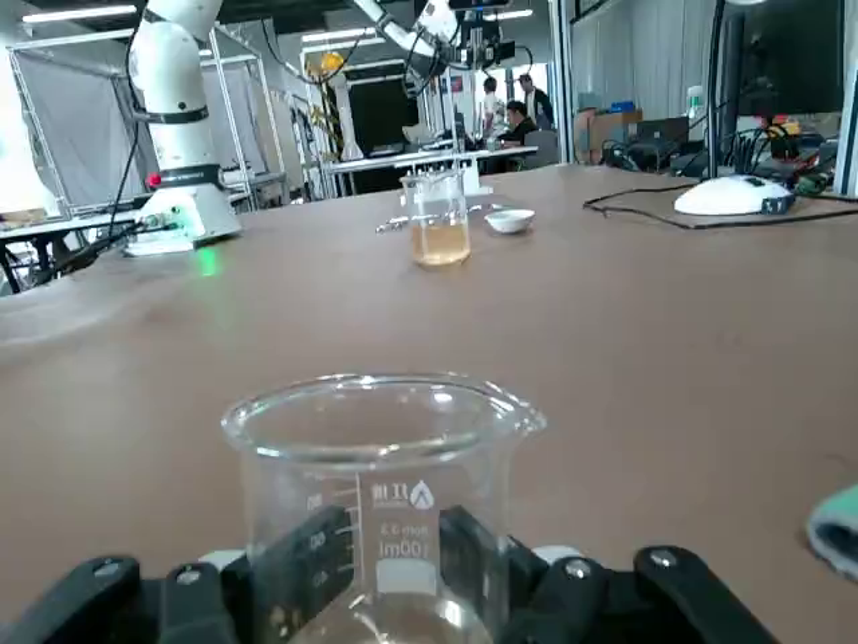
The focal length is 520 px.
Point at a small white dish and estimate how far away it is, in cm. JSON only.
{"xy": [511, 222], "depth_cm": 70.1}
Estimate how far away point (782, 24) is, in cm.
113.6
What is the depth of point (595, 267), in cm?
50.9
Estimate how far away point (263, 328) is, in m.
0.47
